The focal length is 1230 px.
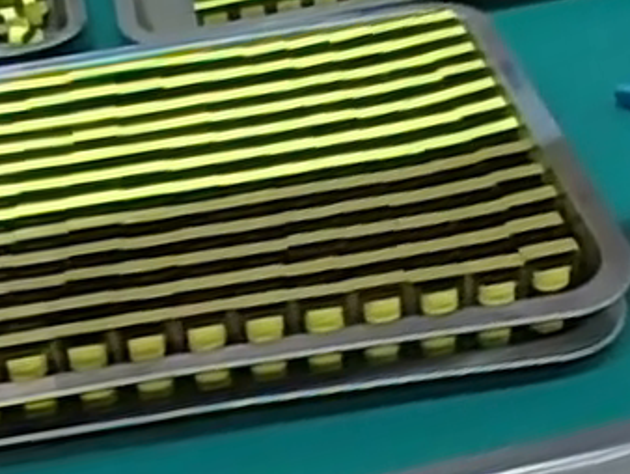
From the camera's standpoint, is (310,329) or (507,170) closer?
(310,329)

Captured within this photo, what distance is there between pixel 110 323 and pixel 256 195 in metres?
0.108

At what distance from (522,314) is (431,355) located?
4.5 cm

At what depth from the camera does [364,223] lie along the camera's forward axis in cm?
55.1

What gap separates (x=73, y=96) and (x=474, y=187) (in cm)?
23.7

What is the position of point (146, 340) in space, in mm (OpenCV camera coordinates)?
(-70, 43, 508)

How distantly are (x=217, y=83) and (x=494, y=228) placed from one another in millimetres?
203

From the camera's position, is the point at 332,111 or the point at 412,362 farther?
the point at 332,111

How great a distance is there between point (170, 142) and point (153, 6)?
9.38 inches

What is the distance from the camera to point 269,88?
2.173 feet

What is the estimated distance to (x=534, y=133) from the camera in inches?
23.61

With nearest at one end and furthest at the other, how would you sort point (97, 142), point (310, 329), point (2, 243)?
point (310, 329) → point (2, 243) → point (97, 142)

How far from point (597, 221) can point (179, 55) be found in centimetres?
27.3

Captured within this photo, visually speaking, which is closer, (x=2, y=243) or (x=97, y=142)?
(x=2, y=243)

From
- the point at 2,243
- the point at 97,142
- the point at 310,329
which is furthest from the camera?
the point at 97,142

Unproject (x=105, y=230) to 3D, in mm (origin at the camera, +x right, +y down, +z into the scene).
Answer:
(-97, -3, 571)

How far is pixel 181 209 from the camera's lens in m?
0.578

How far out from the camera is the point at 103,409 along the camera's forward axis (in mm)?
529

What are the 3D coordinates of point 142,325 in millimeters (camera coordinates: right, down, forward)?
(-71, 36, 507)

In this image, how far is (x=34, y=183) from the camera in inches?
23.85

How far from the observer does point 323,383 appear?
1.752 ft

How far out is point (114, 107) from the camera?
2.160ft

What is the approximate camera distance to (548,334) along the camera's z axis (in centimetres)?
53.7
